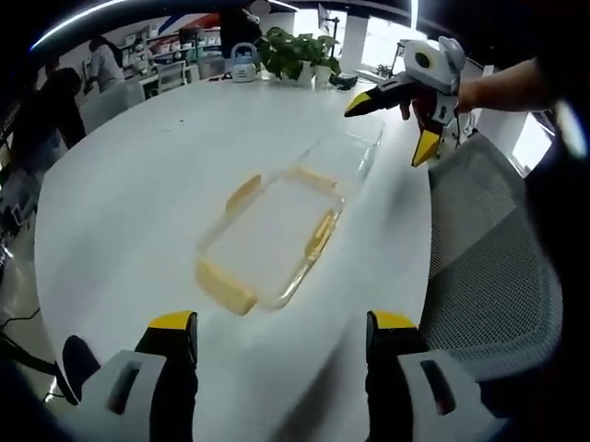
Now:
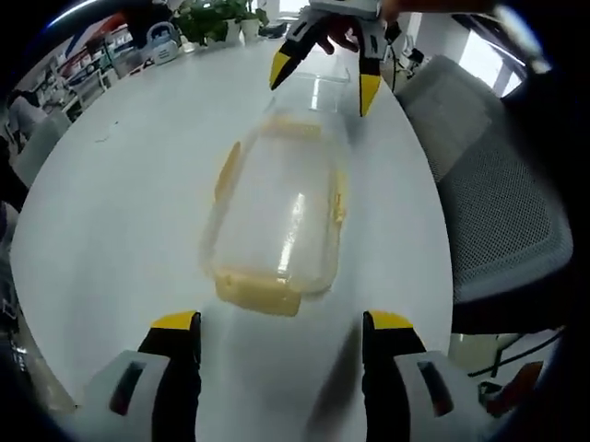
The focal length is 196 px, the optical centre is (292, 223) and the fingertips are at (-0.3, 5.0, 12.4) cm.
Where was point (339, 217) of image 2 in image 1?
[311, 257]
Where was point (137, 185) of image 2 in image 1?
[175, 178]
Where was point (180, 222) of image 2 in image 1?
[193, 218]
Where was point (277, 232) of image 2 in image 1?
[259, 252]
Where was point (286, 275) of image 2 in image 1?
[251, 285]
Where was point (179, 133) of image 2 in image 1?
[224, 150]
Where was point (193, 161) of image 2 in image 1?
[223, 177]
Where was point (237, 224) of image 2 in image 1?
[233, 235]
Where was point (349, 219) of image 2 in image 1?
[321, 261]
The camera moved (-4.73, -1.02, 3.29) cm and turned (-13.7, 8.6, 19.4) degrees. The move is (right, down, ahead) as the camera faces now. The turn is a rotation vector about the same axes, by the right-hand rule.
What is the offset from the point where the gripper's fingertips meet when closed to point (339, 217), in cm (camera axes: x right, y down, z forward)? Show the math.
Same point in image 1: (311, 257)
Lens distortion: small
Corrected for the turn = (311, 257) rotated by (13.7, -8.6, -19.4) degrees = (284, 207)
Parallax in x = 284 - 339 = -55 px
Pixels from centre = 284 - 292 = -8 px
Depth = (focal length * move right - pixels from centre * move ahead) / parallax = (196 * (-4.73) - (-8) * 3.29) / (-55) = (-927.08 - (-26.32)) / (-55) = -900.76 / (-55) = 16.4 cm
Right of the camera ~ 4.1 cm
Down from the camera ~ -0.5 cm
Offset = (right, down, depth) - fingertips = (4.1, -0.5, 16.4) - (-0.3, 5.0, 12.4) = (4.4, -5.5, 4.0) cm
Is that point where the fingertips would close? no
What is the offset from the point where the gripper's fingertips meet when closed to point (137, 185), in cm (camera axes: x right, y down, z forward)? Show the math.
Same point in image 1: (175, 178)
Lens distortion: too large to triangulate
Depth by eye ~ 18.7 cm
Right of the camera ~ -19.6 cm
Down from the camera ~ -4.8 cm
Offset = (right, down, depth) - fingertips = (-19.6, -4.8, 18.7) - (-0.3, 5.0, 12.4) = (-19.3, -9.8, 6.3) cm
Is that point where the fingertips would close? no
